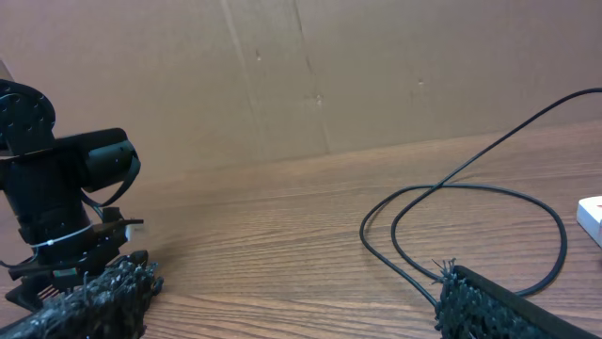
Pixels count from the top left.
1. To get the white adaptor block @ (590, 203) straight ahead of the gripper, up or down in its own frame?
Down.
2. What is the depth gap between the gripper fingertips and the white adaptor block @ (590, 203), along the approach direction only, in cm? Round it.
About 19 centimeters.
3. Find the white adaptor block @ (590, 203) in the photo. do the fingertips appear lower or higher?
Lower.
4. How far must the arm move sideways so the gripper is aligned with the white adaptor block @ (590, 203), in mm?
285 millimeters right.
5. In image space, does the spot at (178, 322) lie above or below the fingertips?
Below.
